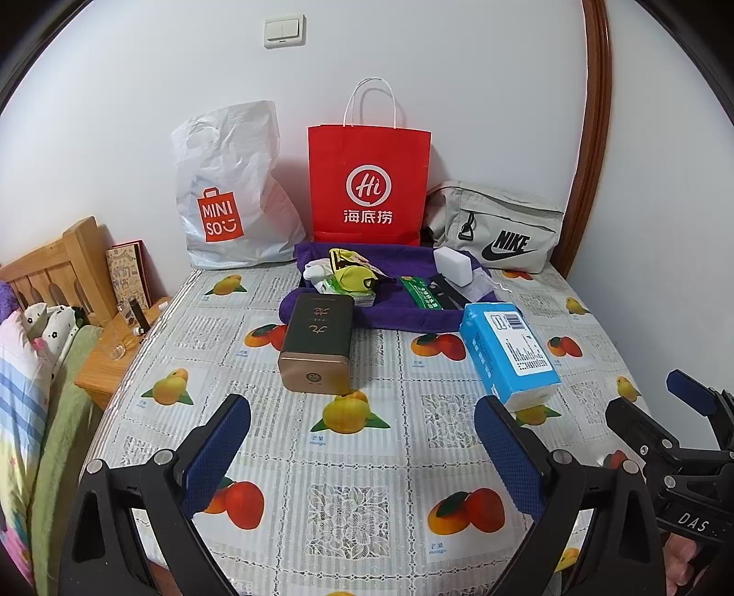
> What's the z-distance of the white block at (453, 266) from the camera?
~48.1 centimeters
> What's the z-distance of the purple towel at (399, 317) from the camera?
~40.9 centimeters
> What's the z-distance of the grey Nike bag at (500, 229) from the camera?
~53.3 centimeters
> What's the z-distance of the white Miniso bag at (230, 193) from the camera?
~40.9 centimeters
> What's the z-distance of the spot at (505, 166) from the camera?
~57.4 centimeters
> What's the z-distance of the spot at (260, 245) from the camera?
~50.2 centimeters
